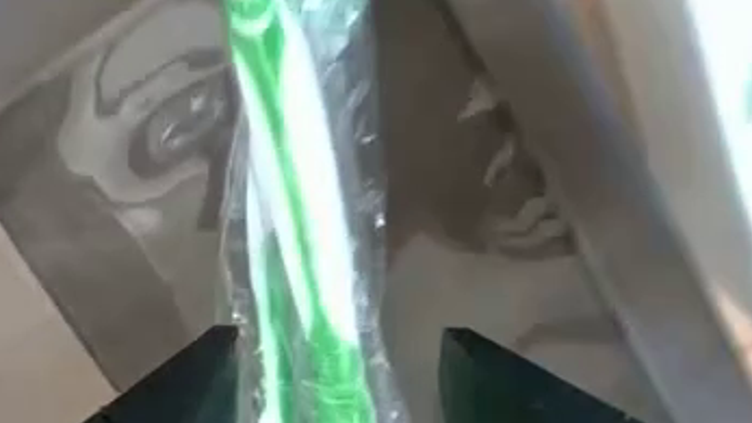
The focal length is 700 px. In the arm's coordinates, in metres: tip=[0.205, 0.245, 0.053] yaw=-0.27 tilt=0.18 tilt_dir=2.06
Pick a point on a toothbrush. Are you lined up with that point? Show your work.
Toothbrush: pixel (293, 170)
Spot straight below the gripper: (342, 317)
Offset right in the picture ≈ -0.008 m
Offset up in the picture ≈ 0.027 m
Picture right, in the arm's axes = (cos(yaw), sin(yaw)) = (cos(-0.27), sin(-0.27)) = (0.964, -0.267)
Picture up, in the arm's axes = (-sin(yaw), cos(yaw)) = (0.267, 0.964)
Move = offset right × picture right + offset up × picture up = -0.008 × (0.964, -0.267) + 0.027 × (0.267, 0.964) = (-0.001, 0.028) m
Target = tip + move = (0.205, 0.245) + (-0.001, 0.028) = (0.204, 0.273) m
Length of the move = √((-0.001)² + 0.028²) = 0.028 m
Lined up (within 0.02 m)? 0.028 ≥ 0.02, so no
